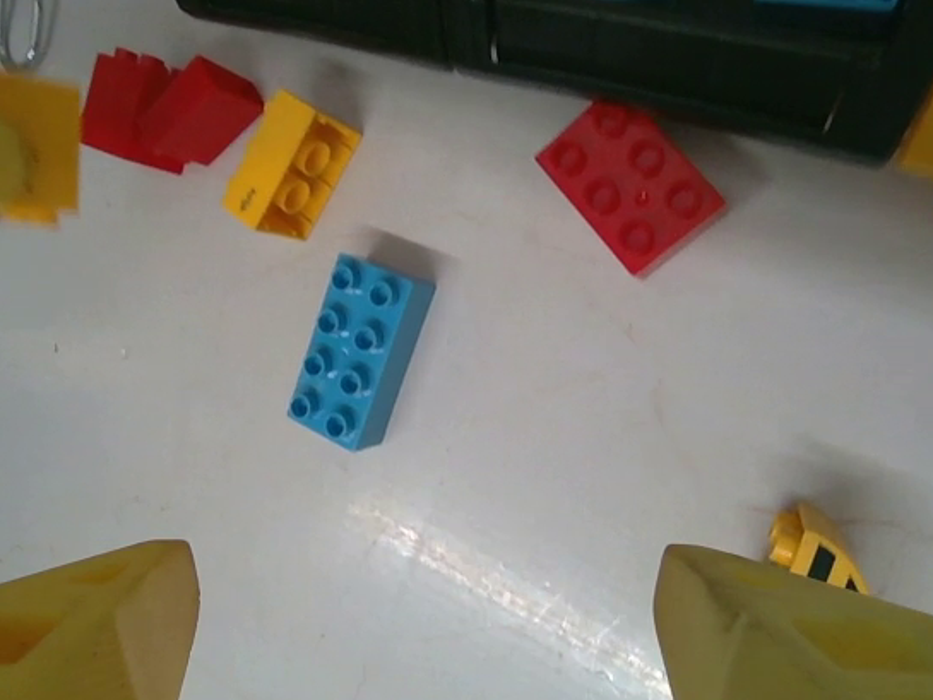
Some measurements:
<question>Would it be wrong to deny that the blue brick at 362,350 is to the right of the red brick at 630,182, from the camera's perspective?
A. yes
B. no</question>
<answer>B. no</answer>
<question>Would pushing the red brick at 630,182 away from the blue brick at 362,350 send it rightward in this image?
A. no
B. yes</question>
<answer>B. yes</answer>
